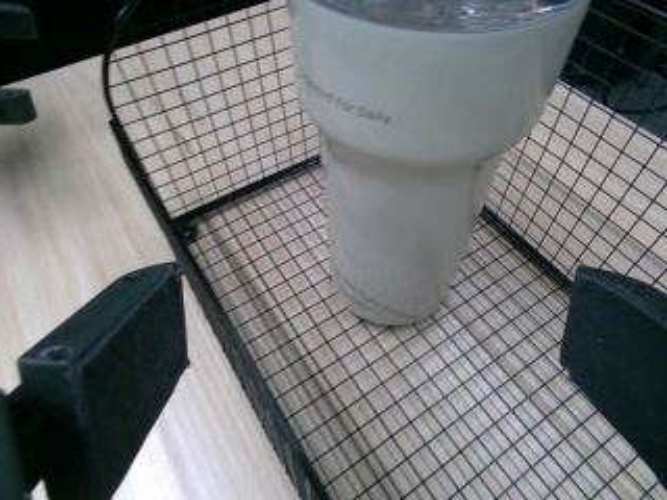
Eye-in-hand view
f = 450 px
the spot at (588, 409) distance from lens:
0.251 metres
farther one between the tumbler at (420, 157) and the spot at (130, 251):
the spot at (130, 251)
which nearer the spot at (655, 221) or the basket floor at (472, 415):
the basket floor at (472, 415)
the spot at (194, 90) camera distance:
0.443 metres
